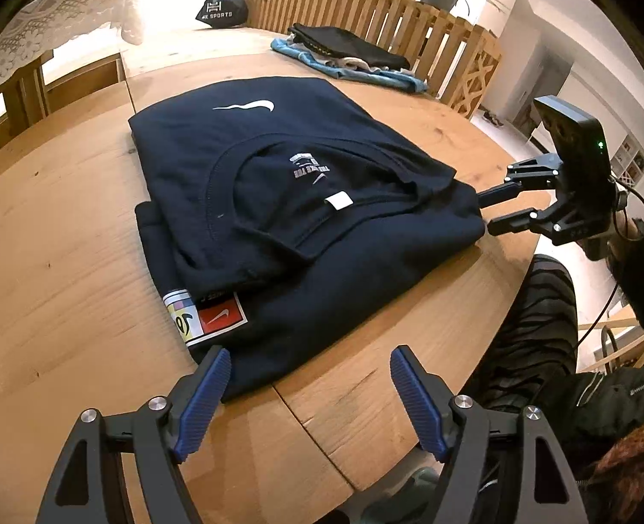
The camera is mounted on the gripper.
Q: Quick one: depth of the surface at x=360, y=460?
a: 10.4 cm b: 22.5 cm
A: a: 10.4 cm
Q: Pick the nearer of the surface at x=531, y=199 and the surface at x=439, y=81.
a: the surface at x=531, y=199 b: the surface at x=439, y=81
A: a: the surface at x=531, y=199
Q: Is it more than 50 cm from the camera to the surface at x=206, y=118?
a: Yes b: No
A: b: No
